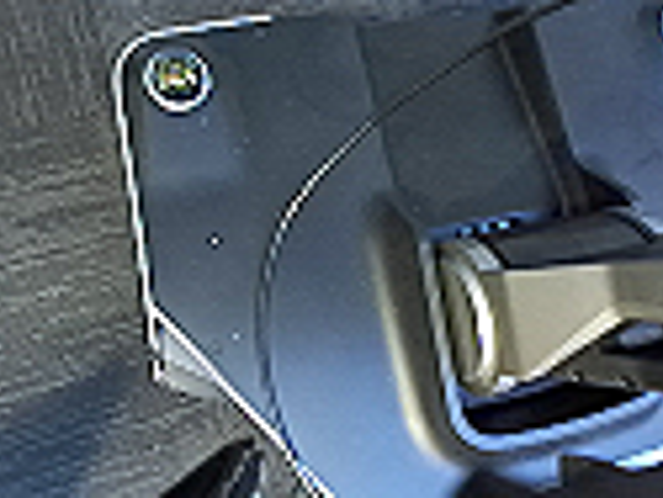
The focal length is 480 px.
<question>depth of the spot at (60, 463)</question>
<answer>24.0 inches</answer>
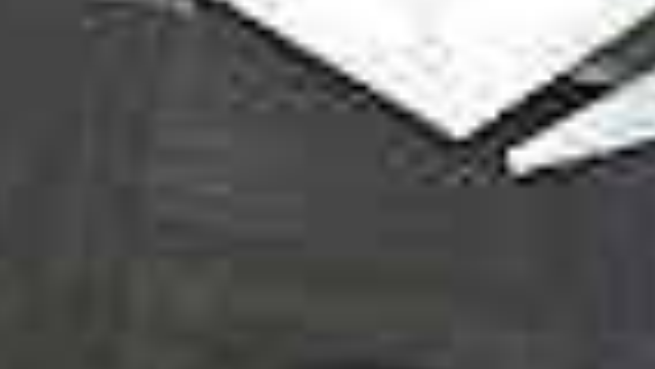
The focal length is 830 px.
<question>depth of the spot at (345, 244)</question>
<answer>33.3 inches</answer>
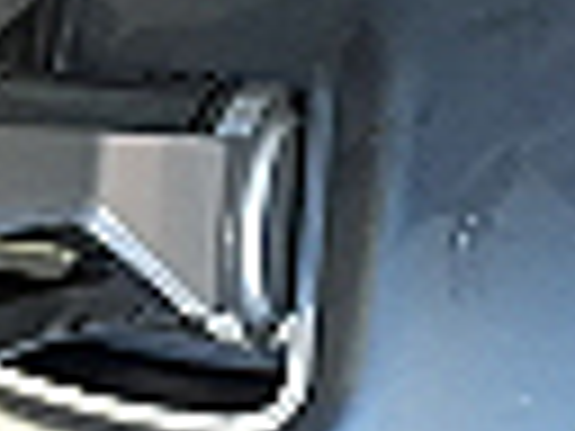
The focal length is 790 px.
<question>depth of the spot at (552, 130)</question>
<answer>14.9 inches</answer>
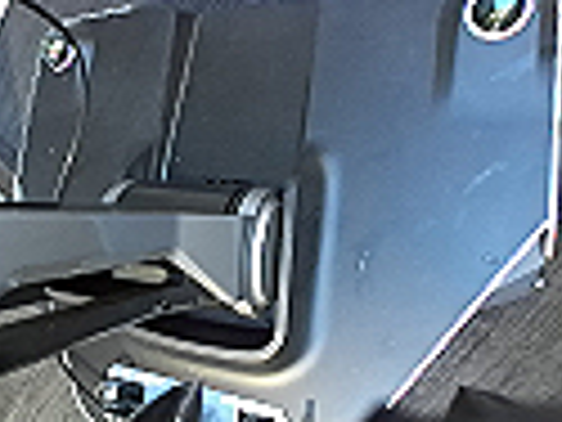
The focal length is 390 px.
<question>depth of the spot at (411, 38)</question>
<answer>15.9 inches</answer>
